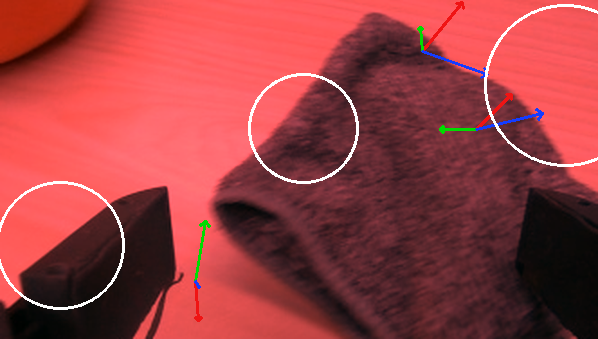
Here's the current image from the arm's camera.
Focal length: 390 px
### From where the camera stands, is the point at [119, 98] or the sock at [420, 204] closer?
sock at [420, 204]

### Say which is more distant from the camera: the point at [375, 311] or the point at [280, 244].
point at [280, 244]

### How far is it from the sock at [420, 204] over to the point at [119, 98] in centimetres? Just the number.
16.4

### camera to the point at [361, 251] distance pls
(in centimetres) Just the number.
13.2

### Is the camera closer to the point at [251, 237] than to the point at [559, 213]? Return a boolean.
False

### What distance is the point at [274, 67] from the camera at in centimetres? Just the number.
21.7

